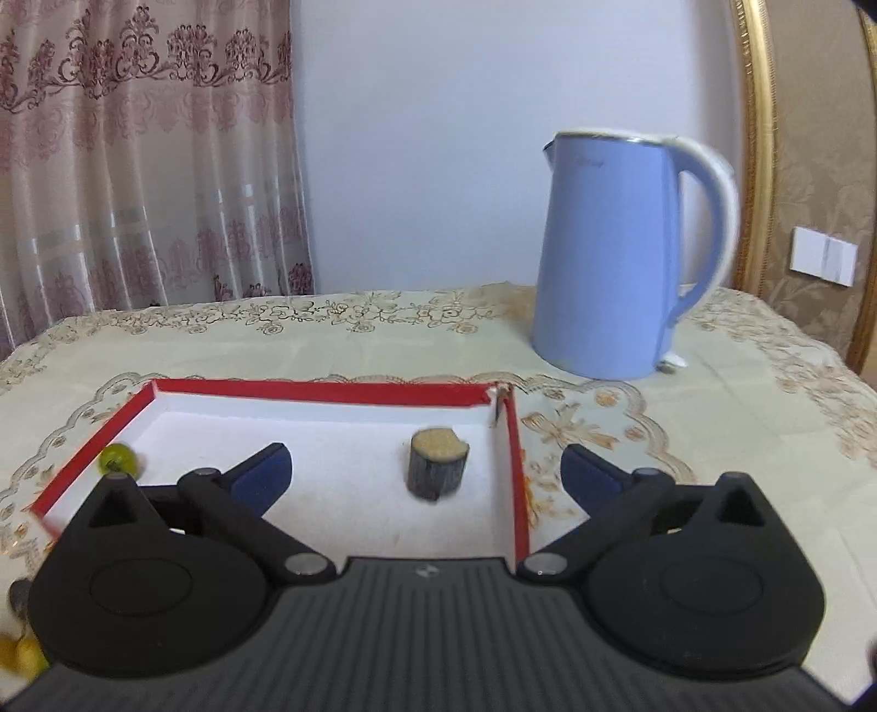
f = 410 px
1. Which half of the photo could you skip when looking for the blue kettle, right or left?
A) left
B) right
A) left
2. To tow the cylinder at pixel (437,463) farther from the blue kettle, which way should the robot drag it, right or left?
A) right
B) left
B) left
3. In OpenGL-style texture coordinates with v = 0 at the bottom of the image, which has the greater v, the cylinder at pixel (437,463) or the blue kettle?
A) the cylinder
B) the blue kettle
B) the blue kettle
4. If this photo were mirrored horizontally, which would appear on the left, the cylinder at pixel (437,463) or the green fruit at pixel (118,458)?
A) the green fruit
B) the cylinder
B) the cylinder
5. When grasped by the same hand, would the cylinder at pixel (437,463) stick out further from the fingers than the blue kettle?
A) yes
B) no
B) no
